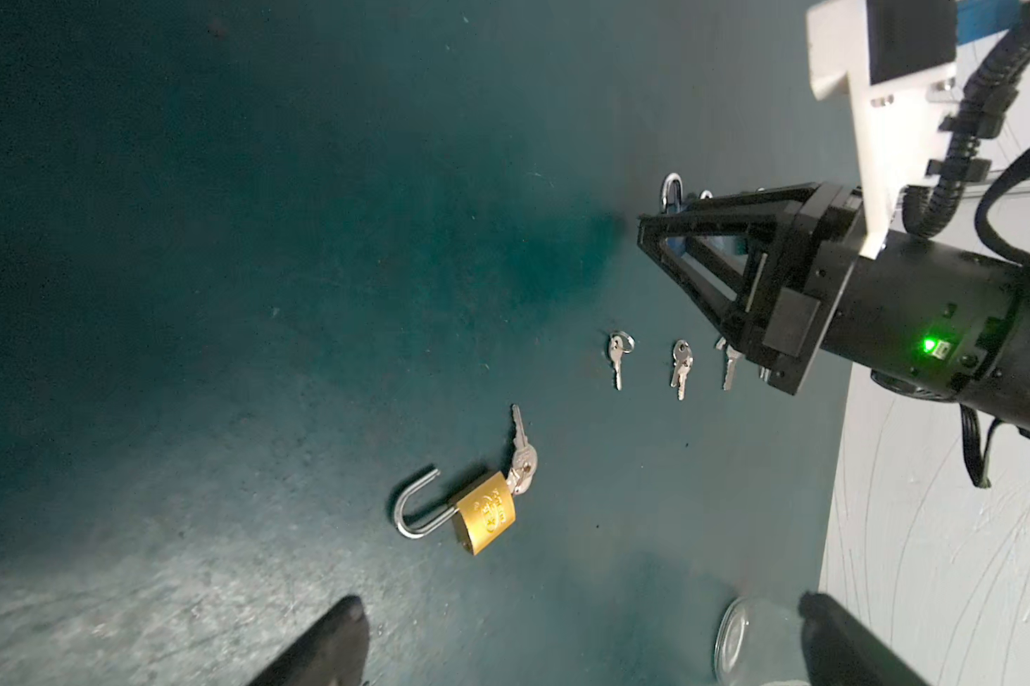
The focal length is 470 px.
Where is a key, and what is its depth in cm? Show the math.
Position in the image: (682, 350)
Edges: (681, 400), (682, 340)
Span in pixels = sqrt((682 - 681)**2 + (400 - 340)**2) = 60 px
Physical span ~ 4.0 cm
Distance from the camera = focal length * physical span / span in pixels = 470 * 4.0 / 60 = 31.3 cm
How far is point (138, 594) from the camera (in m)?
0.127
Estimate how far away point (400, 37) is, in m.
0.167
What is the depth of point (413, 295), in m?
0.179
